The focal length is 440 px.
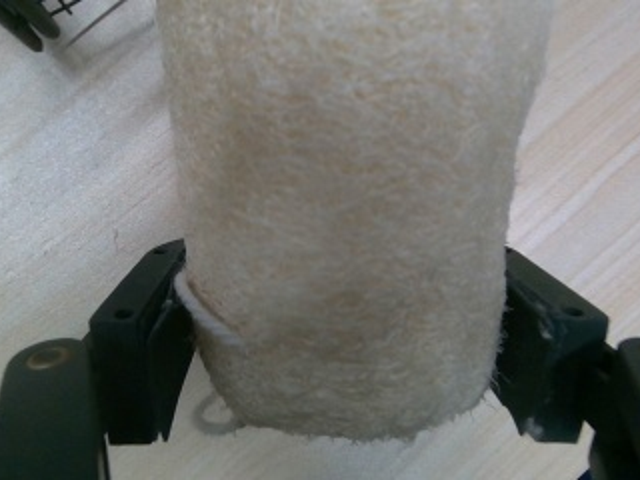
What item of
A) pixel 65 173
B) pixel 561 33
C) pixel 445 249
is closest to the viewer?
pixel 445 249

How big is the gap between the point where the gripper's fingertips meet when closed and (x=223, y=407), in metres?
0.048

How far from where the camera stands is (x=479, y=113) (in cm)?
5.5

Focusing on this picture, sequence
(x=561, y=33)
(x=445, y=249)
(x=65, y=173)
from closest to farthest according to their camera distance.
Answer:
(x=445, y=249), (x=65, y=173), (x=561, y=33)

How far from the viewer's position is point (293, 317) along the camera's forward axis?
61 millimetres

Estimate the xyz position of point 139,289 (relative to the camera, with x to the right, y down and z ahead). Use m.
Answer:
(-0.031, 0.008, 0.073)

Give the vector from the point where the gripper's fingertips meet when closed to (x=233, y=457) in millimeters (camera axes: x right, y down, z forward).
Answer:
(-26, 55, 8)

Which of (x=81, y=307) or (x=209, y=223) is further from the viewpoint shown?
(x=81, y=307)

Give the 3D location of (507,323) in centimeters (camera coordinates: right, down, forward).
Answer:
(3.4, 1.5, 8.3)

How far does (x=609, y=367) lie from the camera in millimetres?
72

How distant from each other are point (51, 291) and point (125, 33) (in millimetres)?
64

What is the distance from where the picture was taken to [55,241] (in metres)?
0.100

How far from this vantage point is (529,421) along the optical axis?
0.076 meters

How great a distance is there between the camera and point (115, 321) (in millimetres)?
63

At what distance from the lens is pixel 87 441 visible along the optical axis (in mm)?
48

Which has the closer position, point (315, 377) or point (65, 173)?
point (315, 377)

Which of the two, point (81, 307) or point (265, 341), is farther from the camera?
point (81, 307)

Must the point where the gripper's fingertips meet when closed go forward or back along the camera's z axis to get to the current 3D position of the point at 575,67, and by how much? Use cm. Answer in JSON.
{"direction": "forward", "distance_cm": 2.0}

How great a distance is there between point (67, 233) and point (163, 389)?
0.173 ft

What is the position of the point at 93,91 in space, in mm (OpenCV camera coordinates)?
(-53, -35, 98)

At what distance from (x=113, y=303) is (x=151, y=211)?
0.138ft

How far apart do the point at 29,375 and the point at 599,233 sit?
0.158 m

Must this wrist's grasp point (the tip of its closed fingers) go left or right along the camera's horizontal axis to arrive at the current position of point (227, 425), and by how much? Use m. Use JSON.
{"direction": "left", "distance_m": 0.027}

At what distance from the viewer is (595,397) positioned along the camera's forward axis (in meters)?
0.071

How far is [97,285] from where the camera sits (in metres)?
0.104

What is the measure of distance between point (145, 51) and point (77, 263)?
0.054 m
